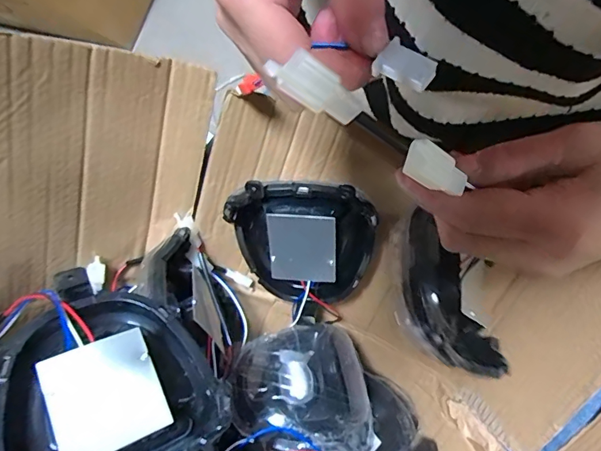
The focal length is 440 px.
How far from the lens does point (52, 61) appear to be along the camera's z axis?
314mm

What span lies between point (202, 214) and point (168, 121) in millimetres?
93

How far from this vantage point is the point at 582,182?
159 millimetres

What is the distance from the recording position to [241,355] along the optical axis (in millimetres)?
428

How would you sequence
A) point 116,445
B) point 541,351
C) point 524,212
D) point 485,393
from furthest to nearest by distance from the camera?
point 485,393, point 541,351, point 116,445, point 524,212

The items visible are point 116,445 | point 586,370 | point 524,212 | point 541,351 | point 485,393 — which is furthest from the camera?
point 485,393

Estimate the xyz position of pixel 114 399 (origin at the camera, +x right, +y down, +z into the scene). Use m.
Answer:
(-0.119, 0.111, 0.287)

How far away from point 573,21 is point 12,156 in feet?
1.13

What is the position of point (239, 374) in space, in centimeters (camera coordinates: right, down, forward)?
(-5.6, 13.9, 41.4)

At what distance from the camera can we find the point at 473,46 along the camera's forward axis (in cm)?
21.7

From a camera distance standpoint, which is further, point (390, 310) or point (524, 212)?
point (390, 310)

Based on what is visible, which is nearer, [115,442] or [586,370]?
[115,442]

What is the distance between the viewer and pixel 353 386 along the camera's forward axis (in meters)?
0.41

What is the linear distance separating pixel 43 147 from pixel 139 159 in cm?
7.7

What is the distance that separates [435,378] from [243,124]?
33.7 centimetres

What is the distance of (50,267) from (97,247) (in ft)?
0.13

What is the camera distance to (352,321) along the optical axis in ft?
1.62

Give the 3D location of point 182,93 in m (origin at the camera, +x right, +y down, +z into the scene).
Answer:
(-0.100, -0.112, 0.386)

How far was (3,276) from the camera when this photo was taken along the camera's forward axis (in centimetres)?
35.7

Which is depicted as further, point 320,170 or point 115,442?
point 320,170

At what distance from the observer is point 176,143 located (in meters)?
0.41

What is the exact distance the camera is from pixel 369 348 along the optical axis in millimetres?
507

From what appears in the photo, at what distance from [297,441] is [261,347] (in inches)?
3.79
